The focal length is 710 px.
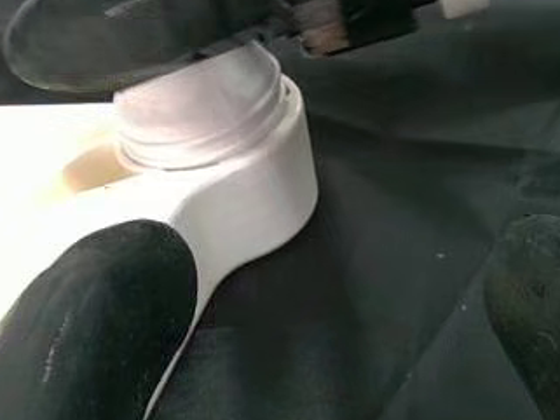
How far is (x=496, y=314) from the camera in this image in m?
0.098

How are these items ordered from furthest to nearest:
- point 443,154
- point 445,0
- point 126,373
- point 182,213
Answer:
point 443,154
point 182,213
point 445,0
point 126,373

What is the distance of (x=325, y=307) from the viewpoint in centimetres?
19.6

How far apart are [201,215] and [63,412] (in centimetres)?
12.6

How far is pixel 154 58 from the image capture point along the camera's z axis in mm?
144

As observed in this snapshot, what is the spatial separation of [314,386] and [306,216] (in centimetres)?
5.5

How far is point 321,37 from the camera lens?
145mm

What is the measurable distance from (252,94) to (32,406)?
13.1cm

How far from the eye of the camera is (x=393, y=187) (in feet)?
0.748

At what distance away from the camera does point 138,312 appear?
8.0 cm

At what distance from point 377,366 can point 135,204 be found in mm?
74

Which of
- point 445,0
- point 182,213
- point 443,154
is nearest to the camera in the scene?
point 445,0

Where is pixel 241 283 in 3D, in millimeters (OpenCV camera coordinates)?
(-11, 22, 212)

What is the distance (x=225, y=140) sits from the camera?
184mm

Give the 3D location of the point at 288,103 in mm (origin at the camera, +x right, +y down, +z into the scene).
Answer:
(3, -30, 199)

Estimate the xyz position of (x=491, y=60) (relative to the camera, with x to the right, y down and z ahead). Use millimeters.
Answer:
(82, -58, 274)

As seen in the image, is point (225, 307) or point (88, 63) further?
point (225, 307)

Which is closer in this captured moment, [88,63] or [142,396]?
[142,396]

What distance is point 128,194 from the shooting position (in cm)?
18.7

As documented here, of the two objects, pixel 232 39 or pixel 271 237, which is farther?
pixel 271 237

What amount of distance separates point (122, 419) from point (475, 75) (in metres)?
0.225

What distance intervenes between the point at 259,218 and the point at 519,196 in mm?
78

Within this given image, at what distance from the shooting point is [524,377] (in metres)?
0.091
